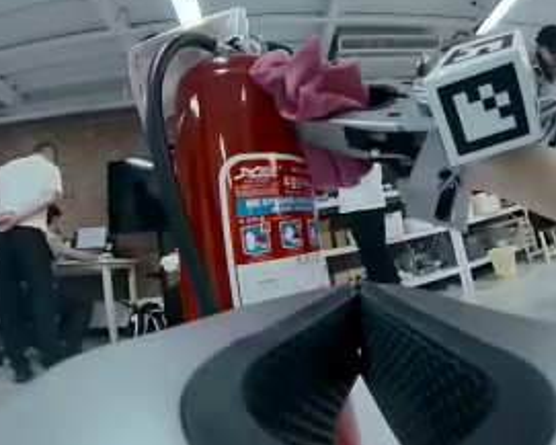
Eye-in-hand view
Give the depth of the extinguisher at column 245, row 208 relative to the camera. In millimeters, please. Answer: 242 millimeters.
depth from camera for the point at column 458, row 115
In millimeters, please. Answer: 151 millimeters.
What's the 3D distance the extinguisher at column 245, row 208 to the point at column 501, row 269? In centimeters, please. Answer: 323.3 centimeters.
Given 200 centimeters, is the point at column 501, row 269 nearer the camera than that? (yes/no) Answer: No.
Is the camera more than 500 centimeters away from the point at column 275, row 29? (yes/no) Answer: No.
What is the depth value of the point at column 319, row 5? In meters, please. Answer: 2.545 meters.
